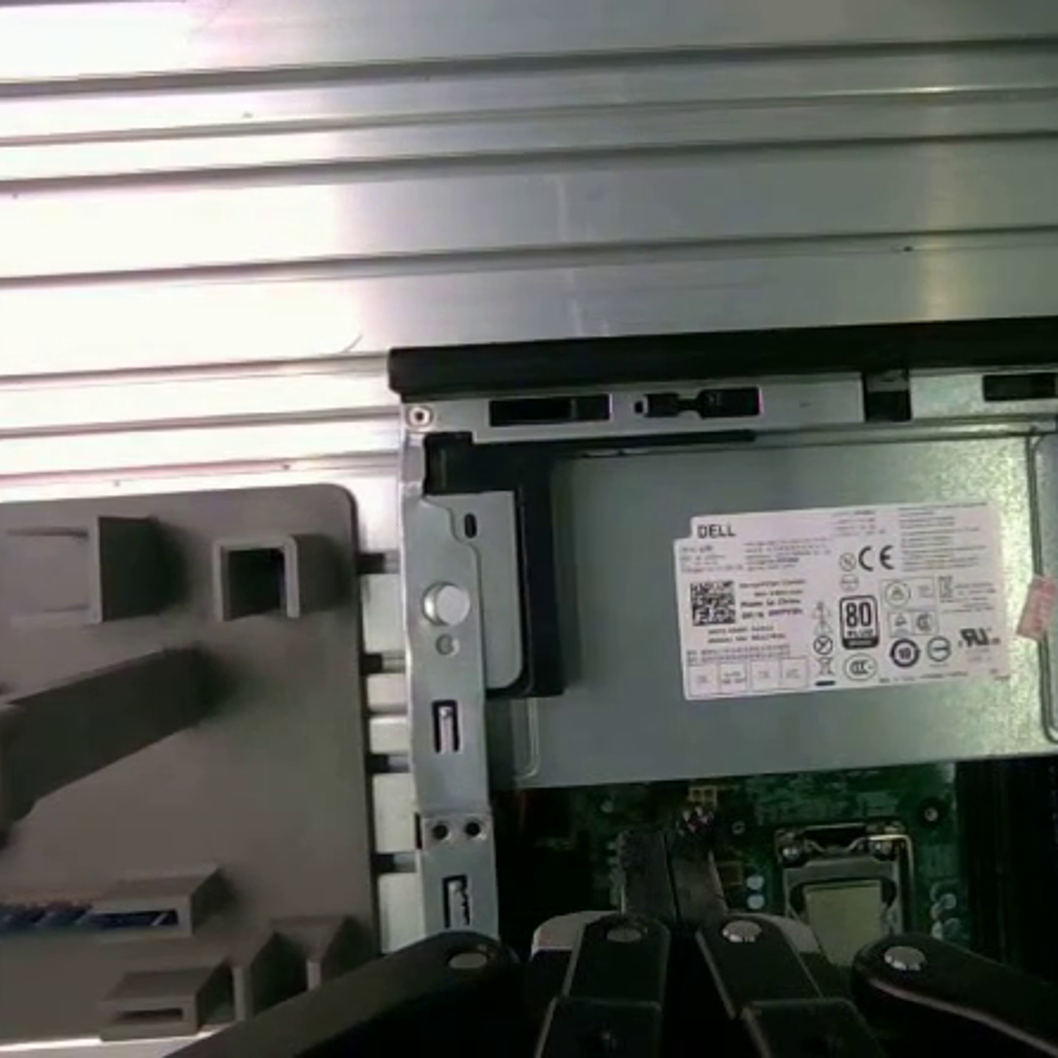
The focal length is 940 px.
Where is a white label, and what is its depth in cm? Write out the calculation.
Pixel: (817, 596)
Opposite edges: (678, 609), (1002, 588)
Apparent size = √((1002 - 678)² + (609 - 588)²) = 325 px
Actual size ≈ 7.6 cm
Depth = focal length · actual size / apparent size = 940 · 7.6 / 325 = 22.0 cm
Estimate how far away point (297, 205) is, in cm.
37.8
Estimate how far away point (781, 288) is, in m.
0.380
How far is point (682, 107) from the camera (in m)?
0.381
